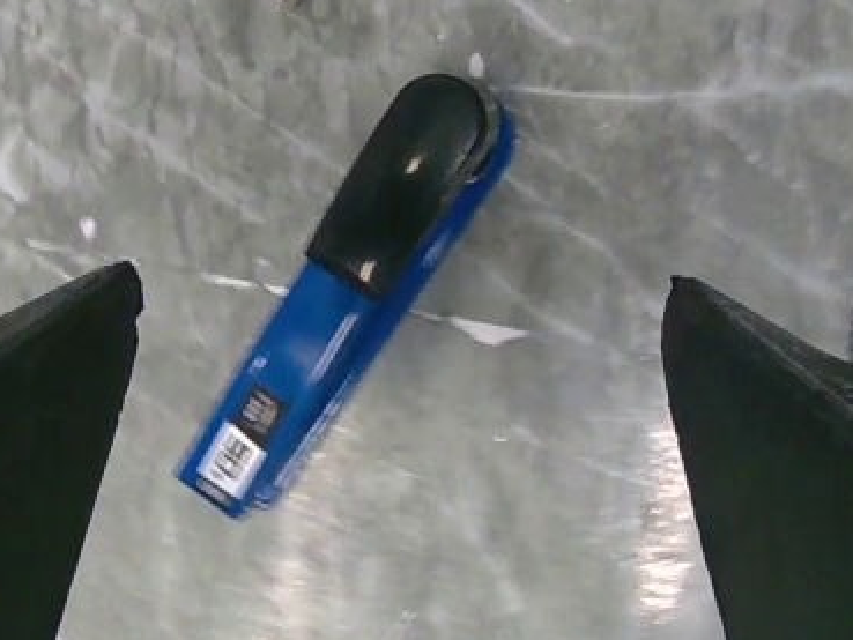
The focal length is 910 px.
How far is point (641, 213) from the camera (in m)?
0.295
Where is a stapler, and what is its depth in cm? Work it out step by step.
Pixel: (440, 149)
Opposite edges: (207, 498), (481, 87)
Apparent size = √((481 - 207)² + (498 - 87)²) = 494 px
True size ≈ 14.3 cm
Distance = focal length · true size / apparent size = 910 · 14.3 / 494 = 26.3 cm
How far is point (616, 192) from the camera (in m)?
0.296
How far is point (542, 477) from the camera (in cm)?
29.0
